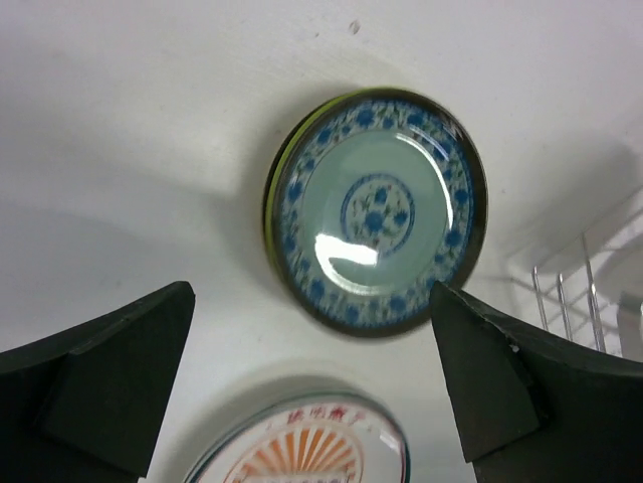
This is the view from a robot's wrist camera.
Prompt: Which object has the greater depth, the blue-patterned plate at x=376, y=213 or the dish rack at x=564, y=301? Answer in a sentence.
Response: Of the blue-patterned plate at x=376, y=213 and the dish rack at x=564, y=301, the one sitting further away is the dish rack.

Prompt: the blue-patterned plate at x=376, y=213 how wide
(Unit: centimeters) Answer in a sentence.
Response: In reality, the blue-patterned plate at x=376, y=213 is 14.4 centimeters wide.

